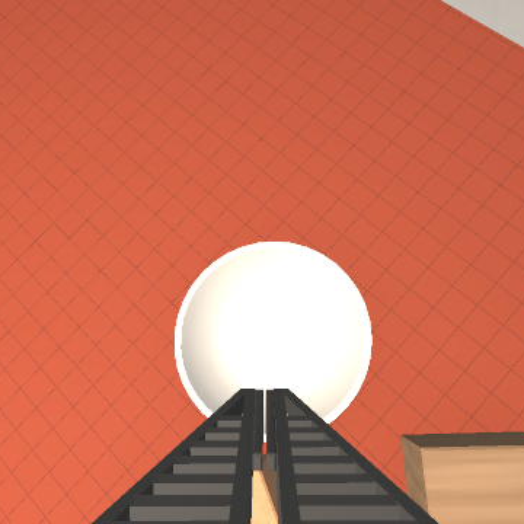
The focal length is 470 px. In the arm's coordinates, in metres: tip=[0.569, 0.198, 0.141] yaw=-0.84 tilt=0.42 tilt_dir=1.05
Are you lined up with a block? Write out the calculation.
Block: pixel (497, 478)
Going straight down, the gripper lands at: (287, 393)
Error right in the picture ≈ 0.074 m
Error up in the picture ≈ -0.026 m
Picture right, in the arm's axes = (cos(yaw), sin(yaw)) = (cos(-0.84), sin(-0.84)) = (0.667, -0.745)
Picture up, in the arm's axes = (-sin(yaw), cos(yaw)) = (0.745, 0.667)
Move = error right * picture right + error up * picture up = 0.074 * (0.667, -0.745) + (-0.026) * (0.745, 0.667) = (0.030, -0.072) m
Goal = tip + move = (0.569, 0.198) + (0.030, -0.072) = (0.599, 0.126) m
Distance to move = sqrt(0.030^2 + (-0.072)^2) = 0.078 m
Lined up (within 0.02 m)? 0.078 >= 0.02, so no
